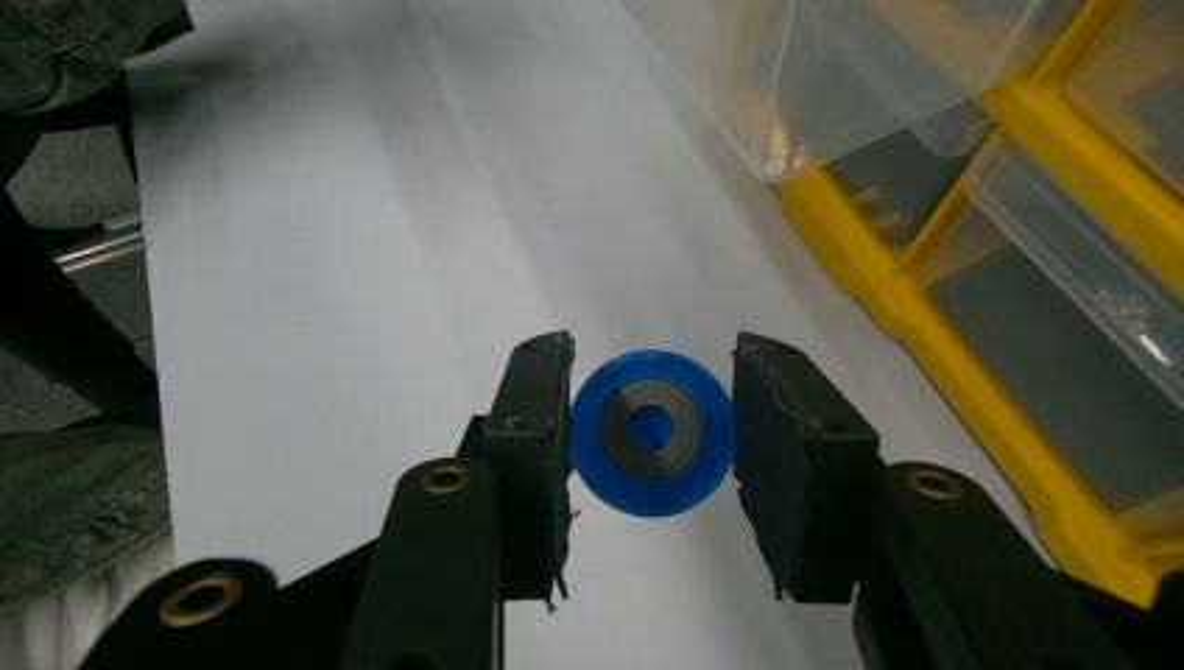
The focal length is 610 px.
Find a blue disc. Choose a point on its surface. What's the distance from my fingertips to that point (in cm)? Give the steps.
Where the fingertips would meet: at (639, 370), depth ≈ 11.2 cm
Blue disc: at (652, 408), depth ≈ 8.8 cm
Forward = object depth - fingertip depth = 8.8 - 11.2 = -2.4 cm
Right of the fingertips ≈ 0.0 cm
Down from the fingertips ≈ 0.4 cm
Total distance = sqrt(forward^2 + right^2 + down^2) = sqrt((-2.4)^2 + 0.0^2 + 0.4^2) = 2.4 cm
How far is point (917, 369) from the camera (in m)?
0.257
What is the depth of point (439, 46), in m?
0.359
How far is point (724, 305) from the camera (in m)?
0.275
